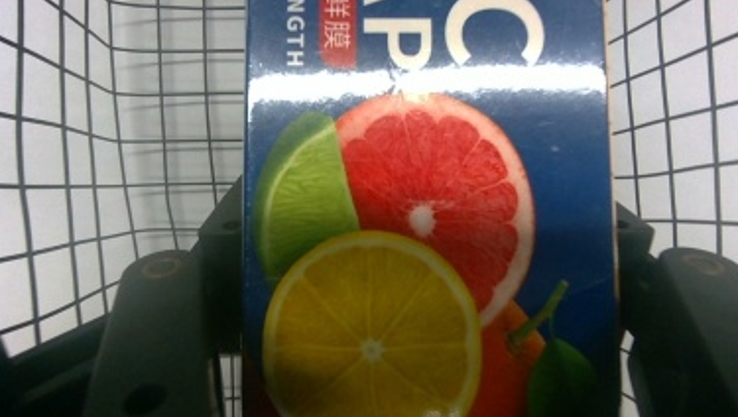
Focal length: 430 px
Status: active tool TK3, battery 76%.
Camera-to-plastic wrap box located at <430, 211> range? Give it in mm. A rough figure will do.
57 millimeters

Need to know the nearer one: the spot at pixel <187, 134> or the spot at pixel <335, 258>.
the spot at pixel <335, 258>

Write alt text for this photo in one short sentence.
A gripper's dark jaws sit on either side of a blue box with citrus fruit printed on it, with white-backed wire mesh behind.

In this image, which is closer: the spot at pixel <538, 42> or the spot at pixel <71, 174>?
the spot at pixel <538, 42>

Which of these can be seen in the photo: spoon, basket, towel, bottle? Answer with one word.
Basket

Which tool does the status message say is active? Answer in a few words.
Tool TK3

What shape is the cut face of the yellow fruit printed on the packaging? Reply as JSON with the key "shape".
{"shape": "round"}

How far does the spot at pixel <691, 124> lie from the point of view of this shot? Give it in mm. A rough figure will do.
133 millimeters

